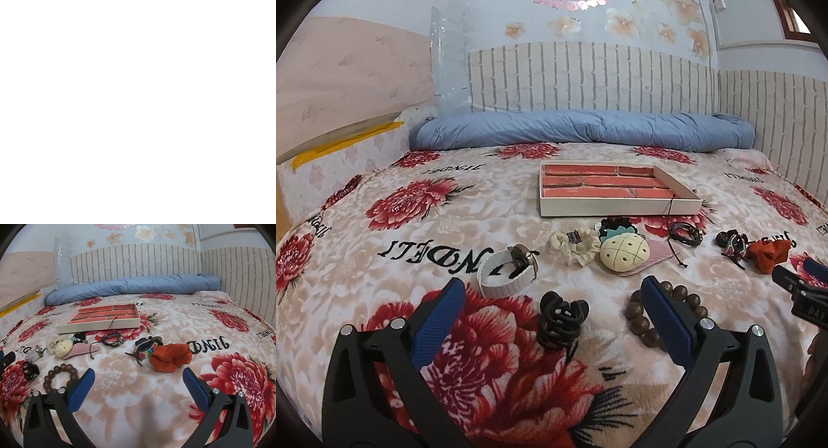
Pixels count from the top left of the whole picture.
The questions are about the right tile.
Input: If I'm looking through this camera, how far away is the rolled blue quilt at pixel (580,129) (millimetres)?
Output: Somewhere near 907 mm.
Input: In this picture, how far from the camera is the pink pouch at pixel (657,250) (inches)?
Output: About 10.2 in from the camera.
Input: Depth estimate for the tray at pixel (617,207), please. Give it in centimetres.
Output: Depth: 35.4 cm.
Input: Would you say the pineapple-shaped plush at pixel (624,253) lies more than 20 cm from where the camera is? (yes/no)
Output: yes
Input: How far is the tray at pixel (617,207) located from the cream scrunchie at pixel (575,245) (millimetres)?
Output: Looks like 121 mm.
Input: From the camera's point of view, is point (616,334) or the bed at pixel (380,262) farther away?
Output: It's the bed at pixel (380,262).
